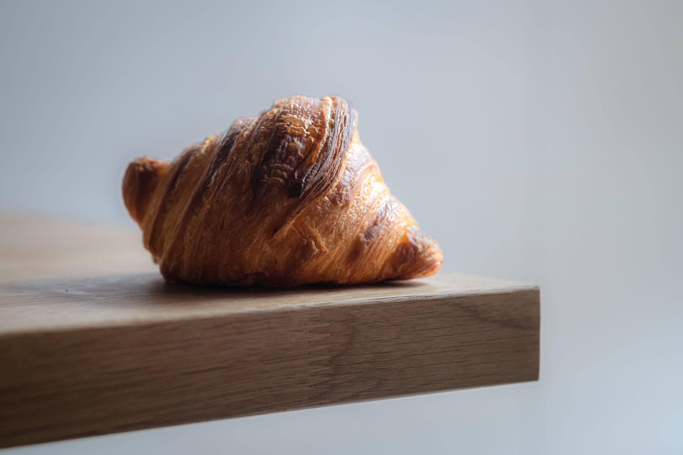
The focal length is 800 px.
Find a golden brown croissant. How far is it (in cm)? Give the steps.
Location: (278, 205)
Endpoints: (123, 194), (437, 243)
Span in pixels = √((437 - 123)² + (243 - 194)²) = 318 px
Physical span ≈ 13.0 cm
Depth = focal length × physical span / span in pixels = 800 × 13.0 / 318 = 32.7 cm
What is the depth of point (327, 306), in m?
0.288
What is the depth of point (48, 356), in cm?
25.6
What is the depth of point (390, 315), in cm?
29.8
